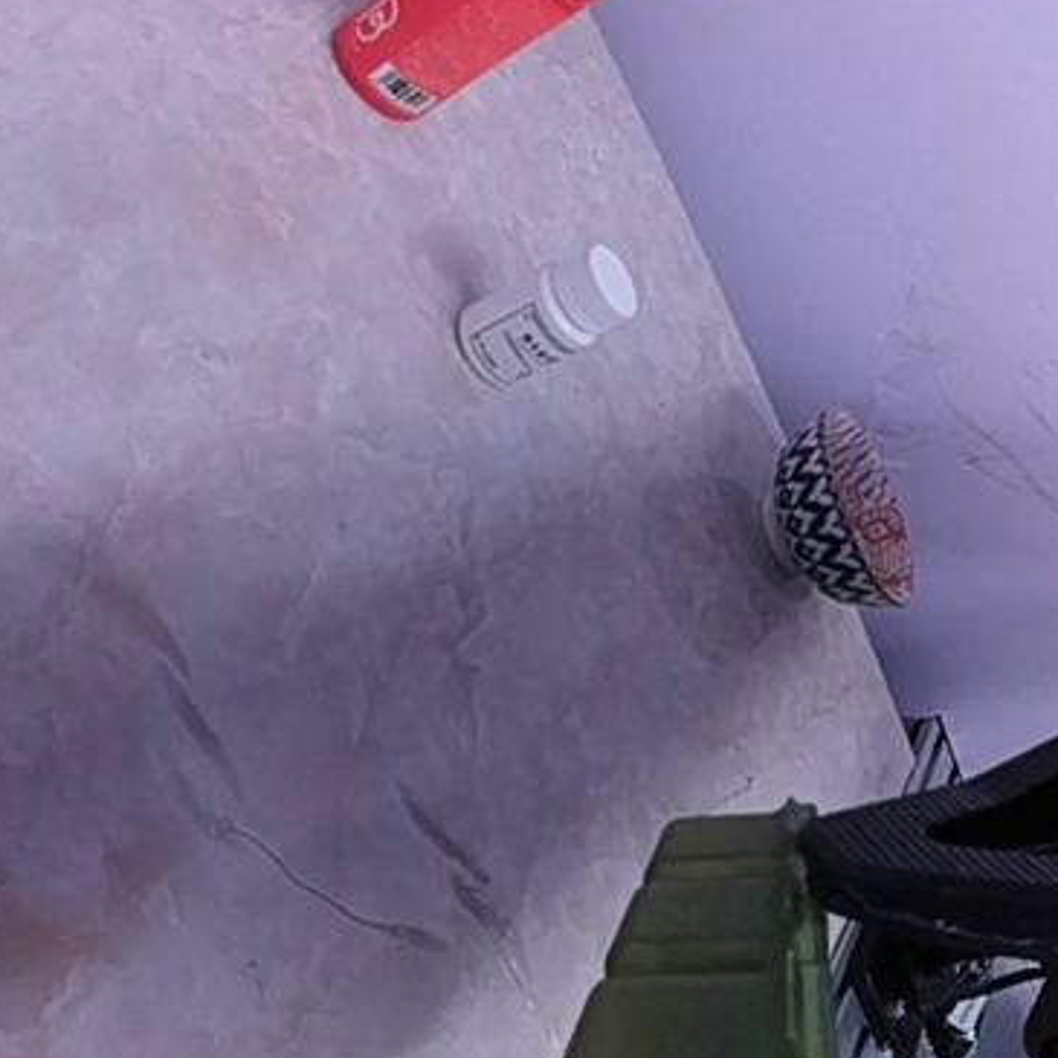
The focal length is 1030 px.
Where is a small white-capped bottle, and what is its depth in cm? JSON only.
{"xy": [520, 331], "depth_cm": 34.1}
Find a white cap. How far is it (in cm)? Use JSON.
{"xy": [598, 294], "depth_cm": 33.0}
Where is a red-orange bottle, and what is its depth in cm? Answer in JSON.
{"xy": [450, 21], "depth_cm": 31.3}
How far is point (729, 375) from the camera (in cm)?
58.1
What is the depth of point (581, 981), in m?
0.304
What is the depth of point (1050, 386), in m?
0.643
